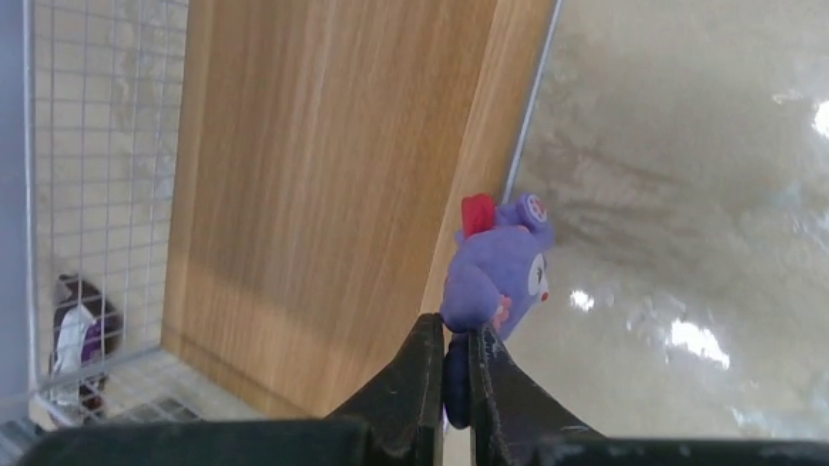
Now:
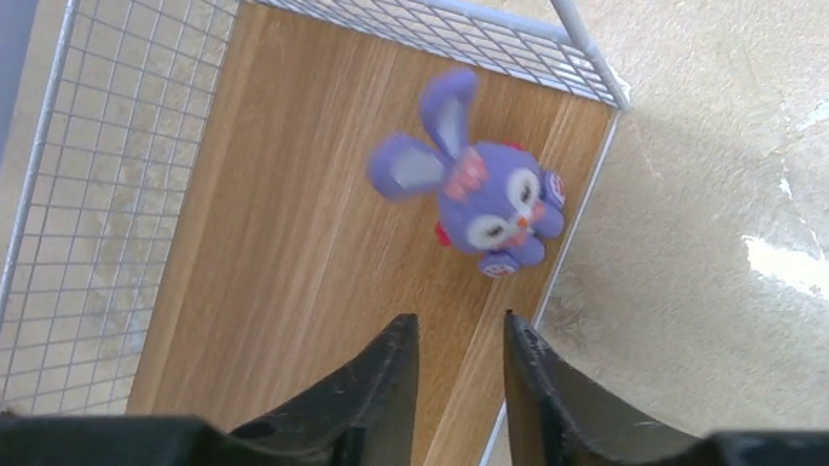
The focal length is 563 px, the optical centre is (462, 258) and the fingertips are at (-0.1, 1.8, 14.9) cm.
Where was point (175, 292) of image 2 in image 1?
[193, 134]
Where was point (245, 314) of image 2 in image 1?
[257, 141]
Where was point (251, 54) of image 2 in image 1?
out of view
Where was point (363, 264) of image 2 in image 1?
[358, 68]
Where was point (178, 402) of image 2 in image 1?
[210, 242]
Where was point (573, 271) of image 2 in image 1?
[564, 45]
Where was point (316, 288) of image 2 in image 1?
[317, 103]
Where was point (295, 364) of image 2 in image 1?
[307, 181]
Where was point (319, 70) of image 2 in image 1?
out of view
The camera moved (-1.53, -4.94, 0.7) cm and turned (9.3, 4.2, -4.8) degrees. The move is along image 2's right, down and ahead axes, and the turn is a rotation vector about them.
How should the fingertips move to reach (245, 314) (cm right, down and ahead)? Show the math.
Same point in image 1: (257, 141)
Lens distortion: small
Corrected for the turn = (257, 141) rotated by (-9.3, -4.2, 4.8) degrees = (221, 213)
Disparity in y = 213 - 314 = -101 px
Pixels from centre = 213 - 258 = -45 px
Depth = (focal length * move down - pixels from centre * move ahead) / disparity = (563 * (-4.94) - (-45) * 0.7) / (-101) = (-2781.22 - (-31.5)) / (-101) = -2749.72 / (-101) = 27.2 cm
Right of the camera = (x - centre x) * depth / focal length = (245 - 462) * 27.2 / 563 = -10.5 cm
Down from the camera = (y - centre y) * depth / focal length = (314 - 258) * 27.2 / 563 = 2.7 cm
Offset = (right, down, depth) - fingertips = (-10.5, 2.7, 27.2) - (-0.1, 1.8, 14.9) = (-10.4, 0.9, 12.3) cm
If I closed now, would that point be between the fingertips? no
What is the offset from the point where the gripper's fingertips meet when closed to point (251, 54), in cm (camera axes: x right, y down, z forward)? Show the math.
Same point in image 1: out of view, so can't triangulate
Depth ≈ 26.8 cm
Right of the camera ≈ -10.2 cm
Down from the camera ≈ -9.8 cm
Offset = (right, down, depth) - fingertips = (-10.2, -9.8, 26.8) - (-0.1, 1.8, 14.9) = (-10.1, -11.6, 11.9) cm
If I closed now, would that point be between the fingertips? no
